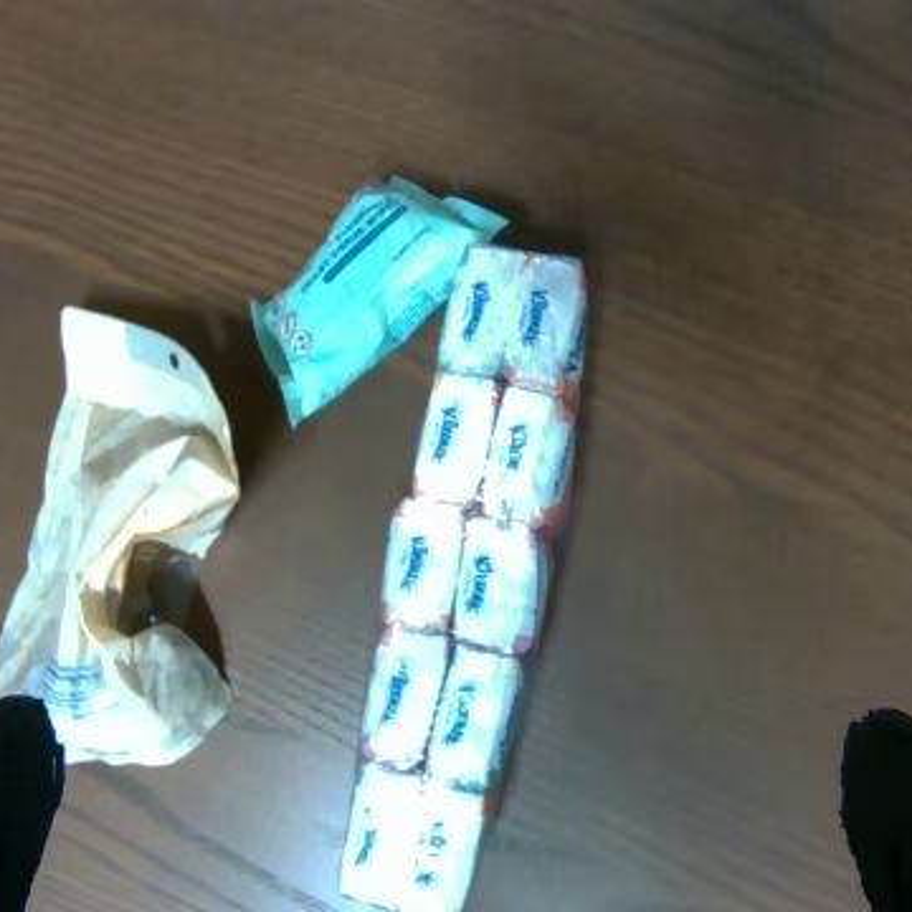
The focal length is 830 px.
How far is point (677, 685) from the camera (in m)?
0.384
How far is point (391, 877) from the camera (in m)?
0.317
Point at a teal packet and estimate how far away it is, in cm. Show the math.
Position in the image: (373, 287)
Edges: (278, 379), (447, 197)
Size in pixels = sqrt((447 - 278)**2 + (379 - 197)**2) = 248 px
Actual size ~ 11.4 cm
Depth = focal length * actual size / size in pixels = 830 * 11.4 / 248 = 38.2 cm
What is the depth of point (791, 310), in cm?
39.5
